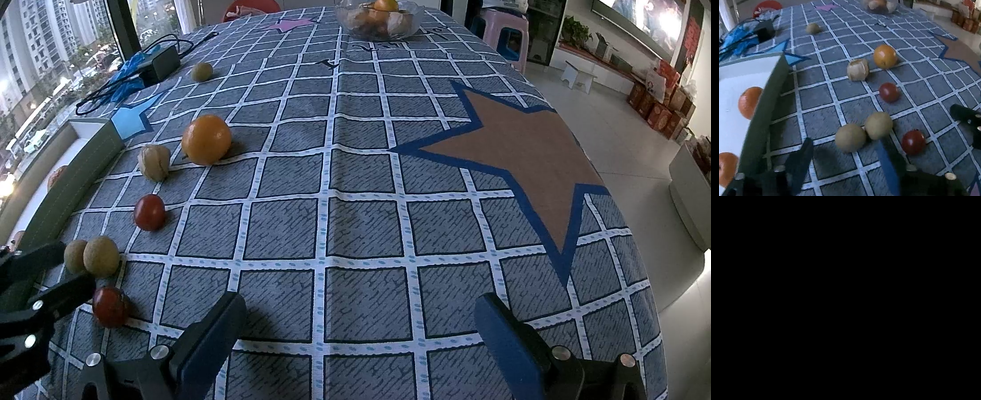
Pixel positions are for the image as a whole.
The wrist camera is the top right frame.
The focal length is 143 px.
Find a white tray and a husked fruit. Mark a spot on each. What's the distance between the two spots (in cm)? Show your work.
White tray: pixel (761, 104), depth ~ 12.5 cm
Husked fruit: pixel (858, 69), depth ~ 16.5 cm
Offset in the image plane ~ 10.8 cm
Depth offset = 16.5 - 12.5 = 4.0 cm
Straight-line distance = sqrt(offset in the image plane**2 + depth offset**2) = sqrt(10.8**2 + 4.0**2) = 11.5 cm
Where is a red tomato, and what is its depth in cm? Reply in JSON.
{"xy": [913, 142], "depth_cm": 11.2}
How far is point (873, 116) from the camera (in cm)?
12.7
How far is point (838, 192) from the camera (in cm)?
10.5
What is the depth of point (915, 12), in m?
0.365
